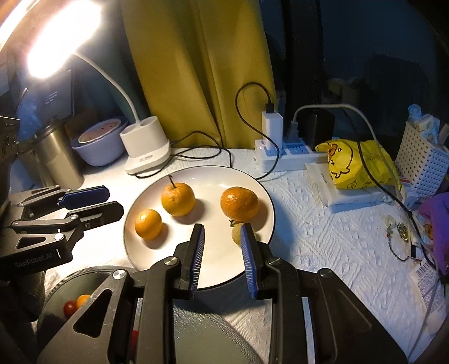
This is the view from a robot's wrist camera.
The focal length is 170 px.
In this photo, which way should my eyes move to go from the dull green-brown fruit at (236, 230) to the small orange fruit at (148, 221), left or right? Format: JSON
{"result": "left"}
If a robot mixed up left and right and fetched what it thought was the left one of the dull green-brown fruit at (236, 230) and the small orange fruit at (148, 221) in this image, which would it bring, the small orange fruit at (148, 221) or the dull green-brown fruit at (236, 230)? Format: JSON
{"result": "the dull green-brown fruit"}
